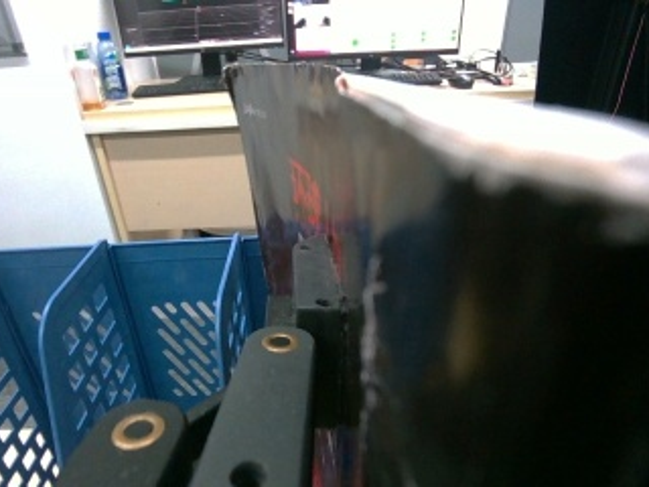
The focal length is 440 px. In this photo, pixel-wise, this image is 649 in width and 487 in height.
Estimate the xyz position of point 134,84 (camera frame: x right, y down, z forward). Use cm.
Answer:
(-69.3, -58.1, 156.2)

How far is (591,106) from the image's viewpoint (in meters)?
1.05

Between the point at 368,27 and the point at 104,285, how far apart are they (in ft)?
4.96

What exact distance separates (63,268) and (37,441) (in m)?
0.14

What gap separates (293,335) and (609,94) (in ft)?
3.85

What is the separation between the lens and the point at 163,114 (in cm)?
130.9

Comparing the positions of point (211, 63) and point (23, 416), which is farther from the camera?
point (211, 63)

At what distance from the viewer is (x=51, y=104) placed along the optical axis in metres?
1.25

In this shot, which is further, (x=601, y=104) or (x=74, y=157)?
(x=74, y=157)

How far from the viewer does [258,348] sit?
72mm

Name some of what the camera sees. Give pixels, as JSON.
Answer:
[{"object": "cover", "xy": [522, 305]}]

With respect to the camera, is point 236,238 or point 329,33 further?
point 329,33

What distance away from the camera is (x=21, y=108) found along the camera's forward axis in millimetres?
1252

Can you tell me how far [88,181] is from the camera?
1.37m

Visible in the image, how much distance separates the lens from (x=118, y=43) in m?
1.52

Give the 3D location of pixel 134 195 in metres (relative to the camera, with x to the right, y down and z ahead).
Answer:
(-0.634, -0.159, 1.434)

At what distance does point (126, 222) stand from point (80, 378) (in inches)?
54.31

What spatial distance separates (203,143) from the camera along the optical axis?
1.35 meters
